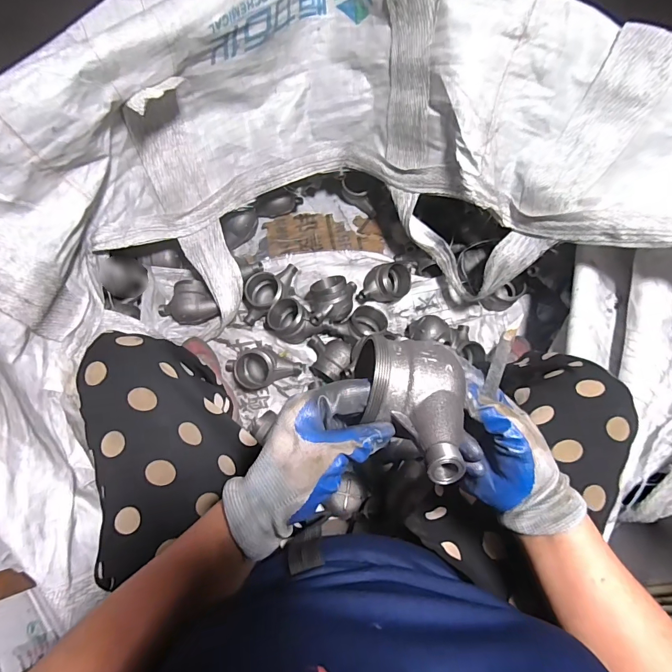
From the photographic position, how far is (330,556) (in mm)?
322

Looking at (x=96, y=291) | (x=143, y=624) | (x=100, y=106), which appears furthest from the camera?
(x=96, y=291)

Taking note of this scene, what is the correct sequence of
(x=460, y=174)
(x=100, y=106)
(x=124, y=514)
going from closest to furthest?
(x=124, y=514) < (x=100, y=106) < (x=460, y=174)

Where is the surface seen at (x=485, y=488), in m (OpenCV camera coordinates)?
(0.130, 0.133, 0.335)

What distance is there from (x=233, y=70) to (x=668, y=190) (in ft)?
2.406

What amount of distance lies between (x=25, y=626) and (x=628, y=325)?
3.434ft

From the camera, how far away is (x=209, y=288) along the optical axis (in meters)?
0.827

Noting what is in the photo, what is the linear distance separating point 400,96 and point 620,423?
65.6 cm

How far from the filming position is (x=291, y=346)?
0.866 metres

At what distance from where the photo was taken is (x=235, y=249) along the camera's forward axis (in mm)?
948

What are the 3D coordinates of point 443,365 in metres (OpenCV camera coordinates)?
(0.083, 0.023, 0.301)

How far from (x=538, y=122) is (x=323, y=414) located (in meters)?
0.679

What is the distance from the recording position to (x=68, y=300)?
28.69 inches

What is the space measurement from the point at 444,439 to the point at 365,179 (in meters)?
0.814

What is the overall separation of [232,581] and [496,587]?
0.268 meters

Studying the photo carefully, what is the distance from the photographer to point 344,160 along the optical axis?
2.871ft

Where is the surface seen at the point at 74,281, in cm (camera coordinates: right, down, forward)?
(-49.9, -10.3, 74.2)

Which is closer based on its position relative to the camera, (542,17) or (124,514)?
(124,514)

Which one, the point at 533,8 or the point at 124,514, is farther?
the point at 533,8

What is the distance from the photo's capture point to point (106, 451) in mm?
380

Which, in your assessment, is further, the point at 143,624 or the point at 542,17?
the point at 542,17

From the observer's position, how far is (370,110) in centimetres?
80.5

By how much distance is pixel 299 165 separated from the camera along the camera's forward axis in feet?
2.770
